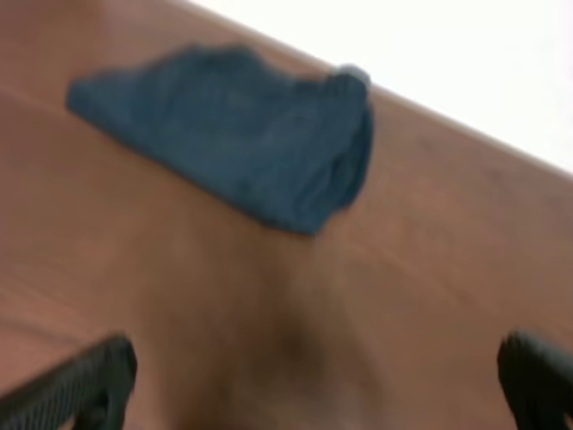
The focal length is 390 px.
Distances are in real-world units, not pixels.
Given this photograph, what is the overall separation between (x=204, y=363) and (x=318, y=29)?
52.6 cm

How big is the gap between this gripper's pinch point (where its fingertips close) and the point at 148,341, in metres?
0.23

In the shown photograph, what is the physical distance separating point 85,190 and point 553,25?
600 millimetres

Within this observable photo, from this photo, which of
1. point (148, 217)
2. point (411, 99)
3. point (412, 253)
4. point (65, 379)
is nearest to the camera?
point (65, 379)

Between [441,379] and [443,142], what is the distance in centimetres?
36.5

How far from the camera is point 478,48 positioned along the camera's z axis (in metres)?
0.54

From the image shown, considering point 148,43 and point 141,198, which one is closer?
point 141,198

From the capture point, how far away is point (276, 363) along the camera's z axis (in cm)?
30.1

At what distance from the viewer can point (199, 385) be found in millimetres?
279

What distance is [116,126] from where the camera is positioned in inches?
15.90

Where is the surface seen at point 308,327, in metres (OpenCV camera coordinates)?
(0.019, 0.095, 0.326)

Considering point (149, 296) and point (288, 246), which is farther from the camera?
point (288, 246)

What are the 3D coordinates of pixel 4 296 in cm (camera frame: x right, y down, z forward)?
(-20.0, 5.8, 29.0)

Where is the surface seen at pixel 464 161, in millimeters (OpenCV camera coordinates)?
(262, -78, 549)

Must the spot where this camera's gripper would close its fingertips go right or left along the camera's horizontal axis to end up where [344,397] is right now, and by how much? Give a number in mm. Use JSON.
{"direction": "right", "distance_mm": 38}

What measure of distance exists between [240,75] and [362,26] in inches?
8.78

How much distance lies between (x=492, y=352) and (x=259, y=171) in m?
0.28

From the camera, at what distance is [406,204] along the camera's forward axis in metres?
0.46

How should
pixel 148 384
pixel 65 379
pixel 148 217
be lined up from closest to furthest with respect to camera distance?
pixel 65 379, pixel 148 384, pixel 148 217

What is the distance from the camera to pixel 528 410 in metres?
0.08

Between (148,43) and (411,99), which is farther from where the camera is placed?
(411,99)

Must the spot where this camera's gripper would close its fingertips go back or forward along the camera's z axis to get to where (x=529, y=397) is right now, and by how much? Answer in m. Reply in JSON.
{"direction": "back", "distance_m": 0.017}

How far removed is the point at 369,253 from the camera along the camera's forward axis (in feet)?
1.29

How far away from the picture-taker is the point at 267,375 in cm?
29.3

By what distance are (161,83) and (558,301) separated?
50.5cm

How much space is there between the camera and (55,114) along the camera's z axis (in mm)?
423

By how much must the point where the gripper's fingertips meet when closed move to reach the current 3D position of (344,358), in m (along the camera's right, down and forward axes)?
(0.041, 0.084, 0.220)
